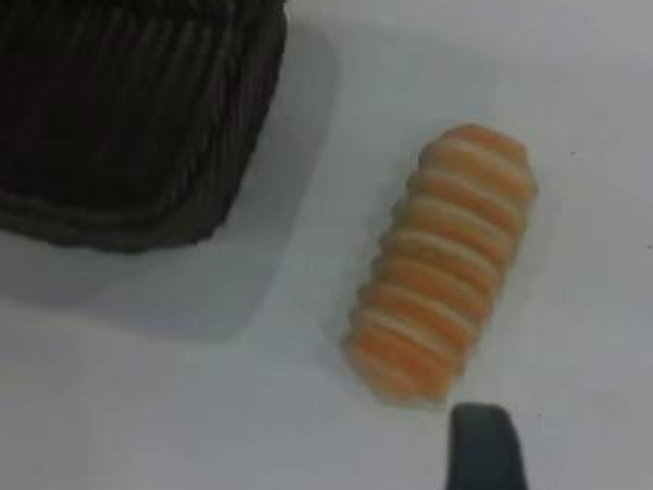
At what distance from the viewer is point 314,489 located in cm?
44.2

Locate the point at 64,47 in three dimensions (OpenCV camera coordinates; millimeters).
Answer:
(-150, -113, 545)

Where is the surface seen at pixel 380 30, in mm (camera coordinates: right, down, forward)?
(31, -124, 544)

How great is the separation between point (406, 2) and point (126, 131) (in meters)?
0.18

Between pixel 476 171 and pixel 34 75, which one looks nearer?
pixel 476 171

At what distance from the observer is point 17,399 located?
0.47 m

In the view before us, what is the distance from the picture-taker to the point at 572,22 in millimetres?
539

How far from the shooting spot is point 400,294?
0.43 m

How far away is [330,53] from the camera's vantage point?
540mm

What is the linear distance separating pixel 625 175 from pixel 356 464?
20.7 centimetres

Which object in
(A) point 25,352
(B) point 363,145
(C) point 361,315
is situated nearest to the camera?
(C) point 361,315

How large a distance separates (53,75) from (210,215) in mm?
149

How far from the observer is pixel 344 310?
1.564 feet

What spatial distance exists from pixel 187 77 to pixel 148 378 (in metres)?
0.17

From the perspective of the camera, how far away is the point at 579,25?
21.17 inches

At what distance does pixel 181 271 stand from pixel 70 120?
0.11 meters

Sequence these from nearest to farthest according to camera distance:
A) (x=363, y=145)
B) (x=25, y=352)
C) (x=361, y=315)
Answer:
(x=361, y=315), (x=25, y=352), (x=363, y=145)

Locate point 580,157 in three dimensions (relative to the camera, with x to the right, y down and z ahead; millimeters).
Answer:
(136, -47, 504)

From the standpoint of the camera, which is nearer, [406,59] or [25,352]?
[25,352]

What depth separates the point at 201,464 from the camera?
45.0cm

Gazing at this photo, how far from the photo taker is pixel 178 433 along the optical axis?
45.7 cm

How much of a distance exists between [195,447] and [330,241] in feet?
0.41

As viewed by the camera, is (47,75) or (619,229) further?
(47,75)
